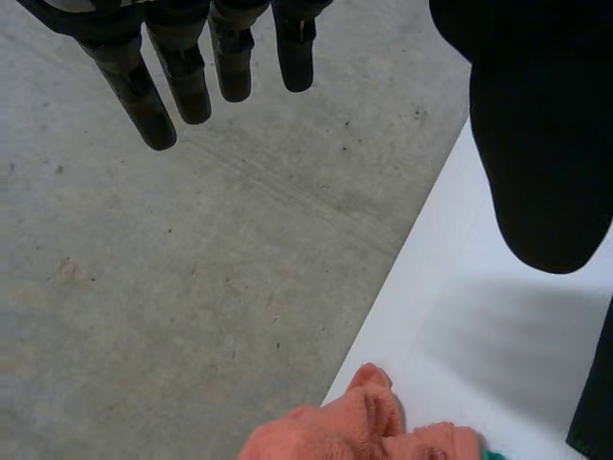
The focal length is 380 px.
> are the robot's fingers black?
yes, the fingers are black.
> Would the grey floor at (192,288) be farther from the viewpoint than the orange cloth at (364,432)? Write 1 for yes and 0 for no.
1
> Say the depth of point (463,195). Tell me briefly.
From the lens, point (463,195) is about 470 millimeters away.
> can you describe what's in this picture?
a black robot hand with several fingers reaches in from the top, over a speckled grey floor and a smooth white surface. a fuzzy coral-coloured piece of fabric sits at the bottom edge, with a bit of green next to it. there's also a dark shape along the right edge.
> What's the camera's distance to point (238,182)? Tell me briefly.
The range from the camera to point (238,182) is 555 millimeters.
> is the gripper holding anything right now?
no, it doesn't look like it's holding anything.
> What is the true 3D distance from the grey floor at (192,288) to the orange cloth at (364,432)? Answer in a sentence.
Measured in 3D, the distance from the grey floor at (192,288) to the orange cloth at (364,432) is 351 millimeters.
